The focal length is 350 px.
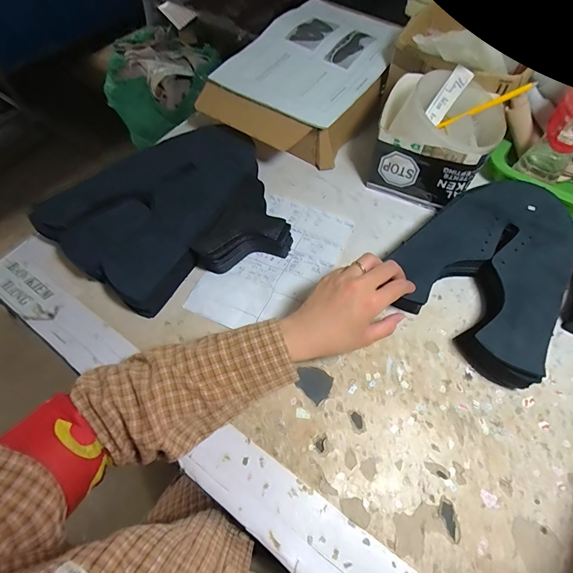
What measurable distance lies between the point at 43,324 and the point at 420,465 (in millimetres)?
445

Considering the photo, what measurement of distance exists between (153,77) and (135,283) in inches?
35.43

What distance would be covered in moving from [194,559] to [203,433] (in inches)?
4.44

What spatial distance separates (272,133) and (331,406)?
0.36m

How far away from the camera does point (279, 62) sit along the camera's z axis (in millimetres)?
541

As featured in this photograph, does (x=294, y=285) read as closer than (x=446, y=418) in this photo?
No

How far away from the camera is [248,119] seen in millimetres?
501

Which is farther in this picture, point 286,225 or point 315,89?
point 315,89

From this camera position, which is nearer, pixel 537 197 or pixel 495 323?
pixel 495 323

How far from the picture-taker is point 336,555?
0.974ft

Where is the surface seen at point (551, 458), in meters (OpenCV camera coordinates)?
(0.261, 0.169, 0.332)

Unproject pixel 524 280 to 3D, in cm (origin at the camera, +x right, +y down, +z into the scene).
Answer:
(26.0, -0.6, 37.4)

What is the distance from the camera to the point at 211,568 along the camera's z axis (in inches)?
9.33

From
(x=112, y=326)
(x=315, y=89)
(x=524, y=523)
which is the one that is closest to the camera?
(x=524, y=523)

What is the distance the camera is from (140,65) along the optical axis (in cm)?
104.3

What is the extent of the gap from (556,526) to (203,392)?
1.125ft

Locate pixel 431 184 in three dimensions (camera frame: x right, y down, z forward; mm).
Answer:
(193, -135, 457)

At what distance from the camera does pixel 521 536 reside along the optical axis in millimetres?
303

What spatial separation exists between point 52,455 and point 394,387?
31.6 cm

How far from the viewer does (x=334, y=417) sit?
0.36 metres

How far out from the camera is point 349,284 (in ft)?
1.07

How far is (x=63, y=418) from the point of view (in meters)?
0.29

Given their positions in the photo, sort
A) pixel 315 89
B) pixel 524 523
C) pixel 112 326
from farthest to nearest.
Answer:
pixel 315 89 → pixel 112 326 → pixel 524 523
